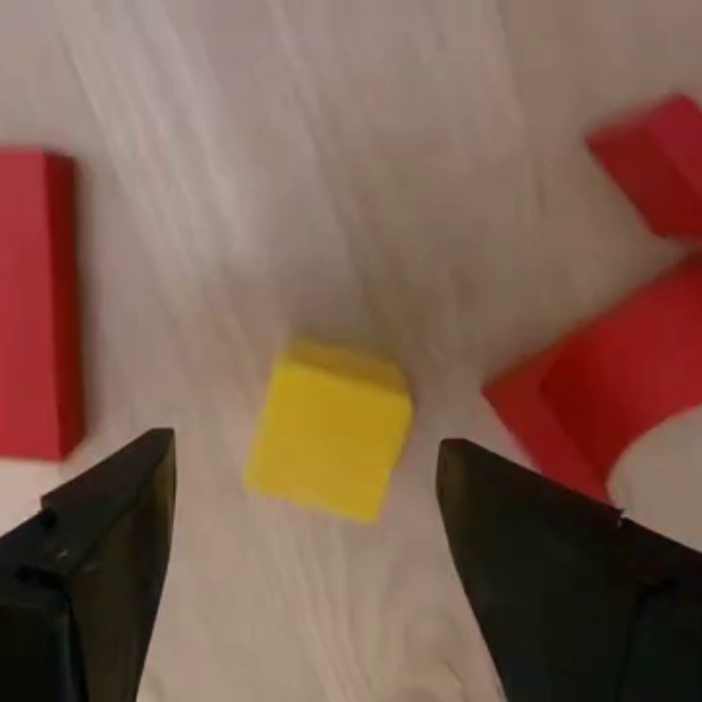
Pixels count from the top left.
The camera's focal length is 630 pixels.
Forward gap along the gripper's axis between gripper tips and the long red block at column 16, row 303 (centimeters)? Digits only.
4.7
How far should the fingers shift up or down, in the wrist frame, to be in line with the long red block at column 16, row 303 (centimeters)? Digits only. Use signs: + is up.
1.7
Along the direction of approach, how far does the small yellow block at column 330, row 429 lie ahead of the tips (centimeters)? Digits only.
2.2
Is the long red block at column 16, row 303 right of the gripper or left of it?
left
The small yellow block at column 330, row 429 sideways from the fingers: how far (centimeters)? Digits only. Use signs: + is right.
0.3
